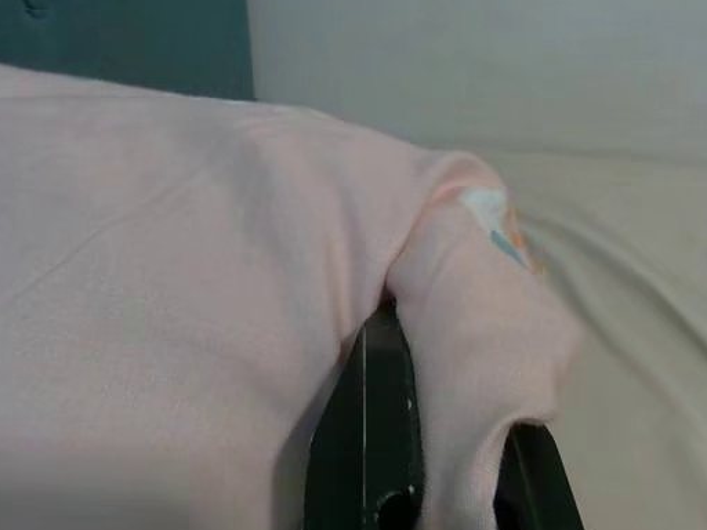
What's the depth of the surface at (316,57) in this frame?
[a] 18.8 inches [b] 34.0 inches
b
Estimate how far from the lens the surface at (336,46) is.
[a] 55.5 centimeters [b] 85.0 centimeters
b
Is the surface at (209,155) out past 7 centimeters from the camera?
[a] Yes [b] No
a
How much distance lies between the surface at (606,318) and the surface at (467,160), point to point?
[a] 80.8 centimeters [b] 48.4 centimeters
b
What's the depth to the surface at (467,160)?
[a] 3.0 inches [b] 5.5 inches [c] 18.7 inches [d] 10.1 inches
b
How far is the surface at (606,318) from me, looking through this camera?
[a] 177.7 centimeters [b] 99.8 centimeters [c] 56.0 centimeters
c
